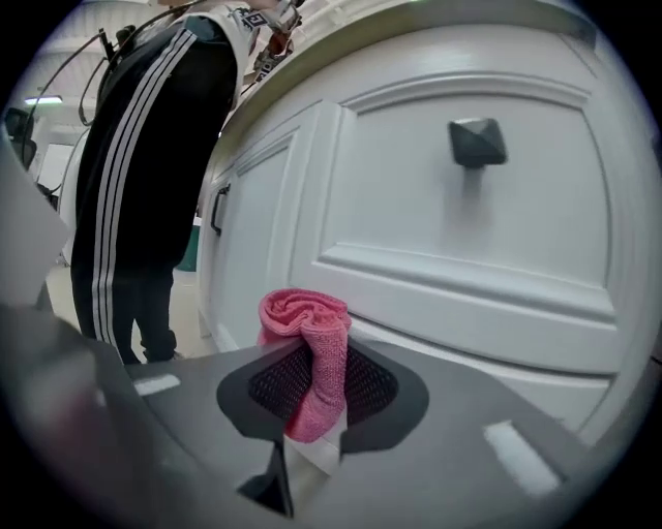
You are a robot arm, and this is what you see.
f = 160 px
Give me the depth of the white drawer near (465, 239).
Answer:
72 mm.
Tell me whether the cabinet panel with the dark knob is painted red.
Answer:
No, the panel with the dark knob is white.
how far away is point (428, 289) from the camera in this shot
Answer:
83 mm.
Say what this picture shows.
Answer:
A gripper holds a pink cloth in front of white cabinetry with dark hardware, while a person in black pants with white side stripes stands on the left.
Determine whether the pink cloth near (328, 364) is located at a distance greater than 200 mm from the camera. Write 1 for yes and 0 for no.
Answer:
0
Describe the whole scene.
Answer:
A wide, rounded view shows a gray gripper with dark textured pads holding a rolled-up pink cloth. Behind it is white cabinetry with a dark, angular knob on one panel and a dark handle on another. On the left, a person in black pants with white stripes stands beside the cabinetry in an indoor space with a light overhead.
Give the 3D distance separating the pink cloth near (328, 364) and point (454, 315).
Answer:
79 mm.
